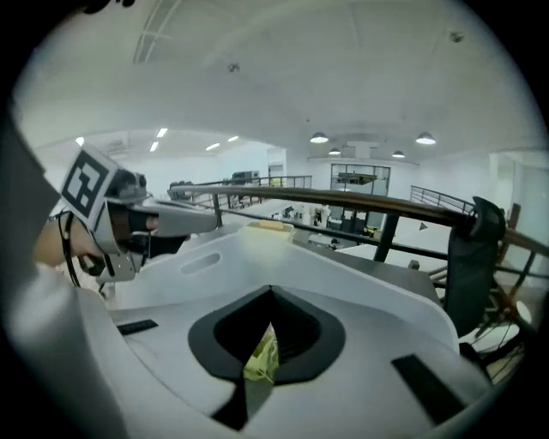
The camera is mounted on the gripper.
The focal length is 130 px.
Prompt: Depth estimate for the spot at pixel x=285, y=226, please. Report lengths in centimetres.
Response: 54.8 cm.

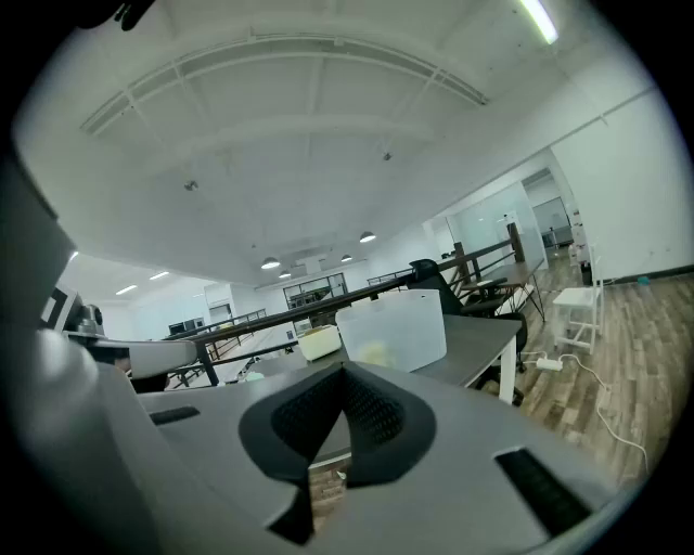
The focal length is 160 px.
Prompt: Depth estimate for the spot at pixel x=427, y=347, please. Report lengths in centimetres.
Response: 47.8 cm.

